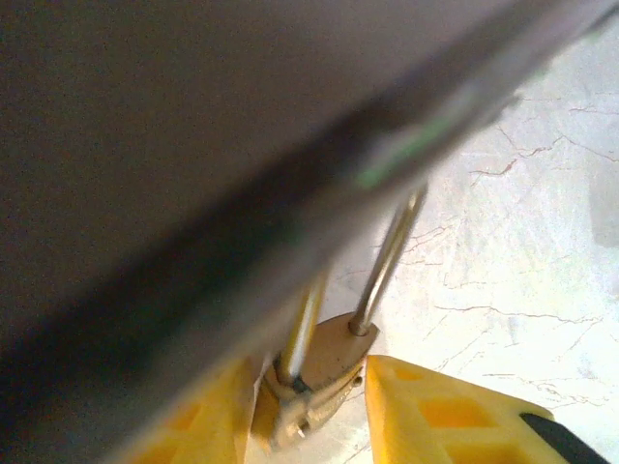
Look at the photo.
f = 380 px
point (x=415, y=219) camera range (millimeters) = 126
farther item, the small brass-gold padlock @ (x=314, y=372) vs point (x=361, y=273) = point (x=361, y=273)
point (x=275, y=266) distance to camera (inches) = 3.9
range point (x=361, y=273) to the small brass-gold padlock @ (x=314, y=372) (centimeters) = 4.3
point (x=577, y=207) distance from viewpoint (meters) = 0.173
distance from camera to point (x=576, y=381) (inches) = 6.3
